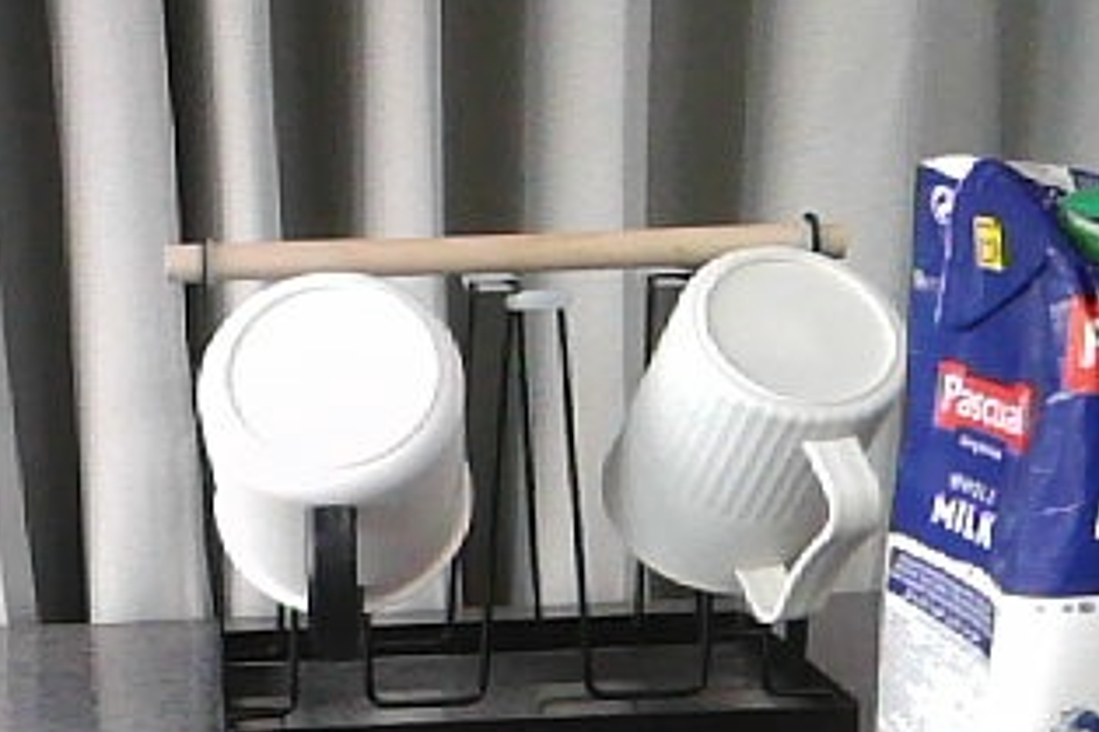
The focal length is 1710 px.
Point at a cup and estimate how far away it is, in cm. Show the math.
Location: (736, 481)
Edge pixels: (701, 585), (843, 269)
Size in pixels = sqrt((843 - 701)^2 + (585 - 269)^2) = 346 px
True size: about 11.5 cm
Distance from the camera = focal length * true size / size in pixels = 1710 * 11.5 / 346 = 56.8 cm
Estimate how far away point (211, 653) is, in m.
0.725
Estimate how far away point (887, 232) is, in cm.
74.7
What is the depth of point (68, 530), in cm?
79.7
